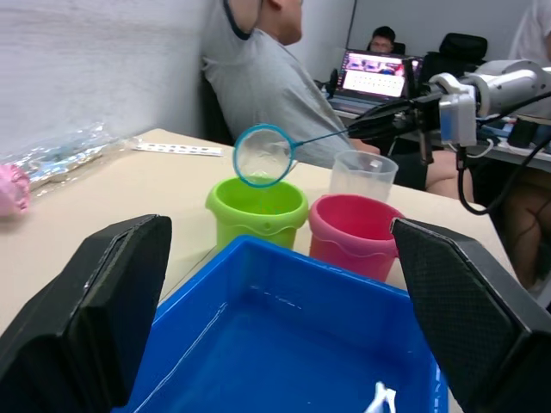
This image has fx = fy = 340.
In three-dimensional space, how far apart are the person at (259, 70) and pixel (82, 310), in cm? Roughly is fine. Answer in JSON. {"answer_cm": 91}
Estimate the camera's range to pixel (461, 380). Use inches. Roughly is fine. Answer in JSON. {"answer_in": 3}
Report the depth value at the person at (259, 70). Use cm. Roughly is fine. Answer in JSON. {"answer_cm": 88}
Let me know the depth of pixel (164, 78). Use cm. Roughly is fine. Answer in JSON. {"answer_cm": 83}
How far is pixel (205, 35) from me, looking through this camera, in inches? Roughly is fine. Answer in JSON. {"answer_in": 36}
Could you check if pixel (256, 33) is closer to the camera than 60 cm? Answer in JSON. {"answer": false}
